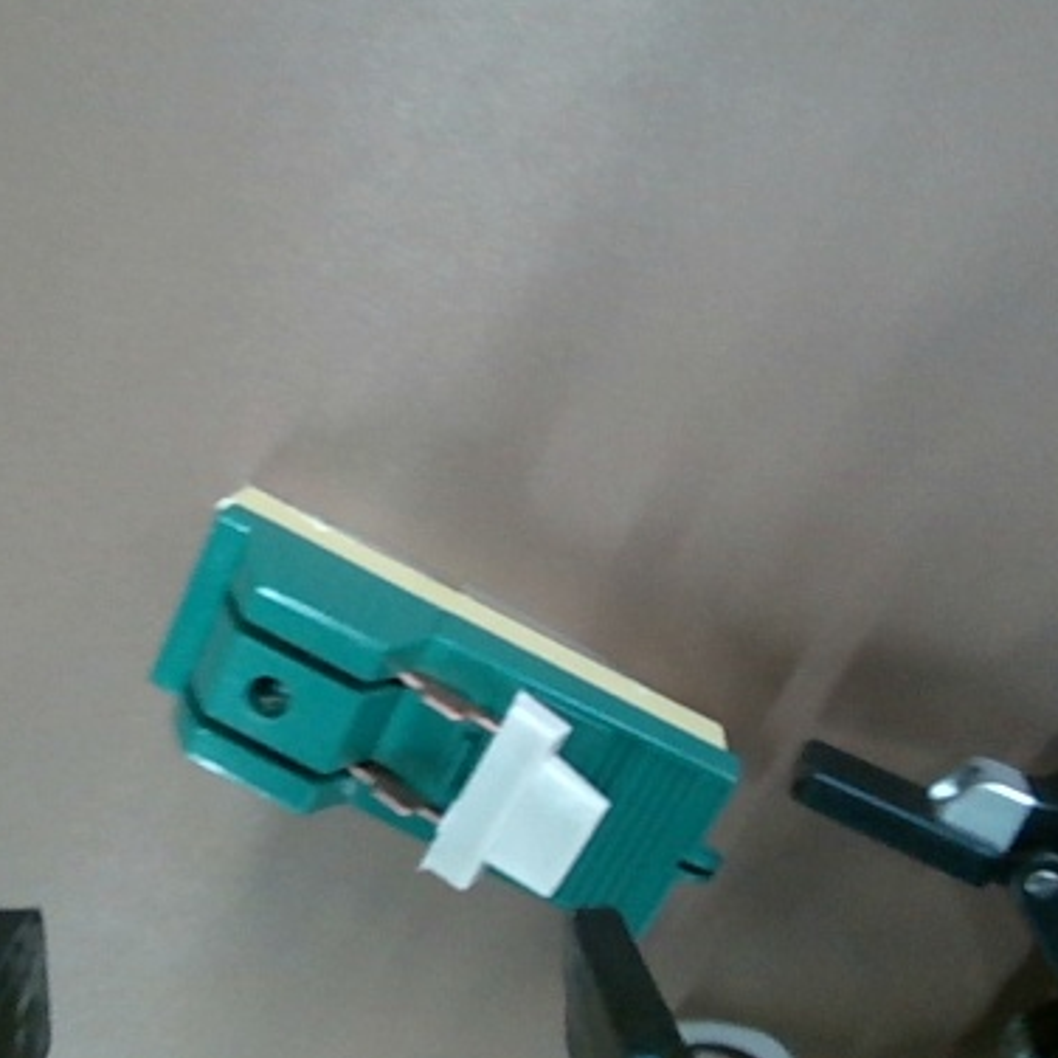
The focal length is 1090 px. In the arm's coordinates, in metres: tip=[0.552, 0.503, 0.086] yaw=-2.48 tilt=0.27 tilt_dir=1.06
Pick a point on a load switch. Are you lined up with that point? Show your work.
Load switch: pixel (443, 747)
Going straight down, the gripper lands at: (383, 812)
Gap right in the image ~ 0.011 m
Gap up in the image ~ 0.012 m
Image right, in the arm's axes = (cos(yaw), sin(yaw)) = (cos(-2.48), sin(-2.48)) = (-0.789, -0.614)
Image up, in the arm's axes = (-sin(yaw), cos(yaw)) = (0.614, -0.789)
Move = gap right * image right + gap up * image up = 0.011 * (-0.789, -0.614) + 0.012 * (0.614, -0.789) = (-0.001, -0.016) m
Target = tip + move = (0.552, 0.503) + (-0.001, -0.016) = (0.551, 0.487) m
Length of the move = sqrt((-0.001)**2 + (-0.016)**2) = 0.016 m
Lined up (within 0.02 m)? 0.016 < 0.02, so yes
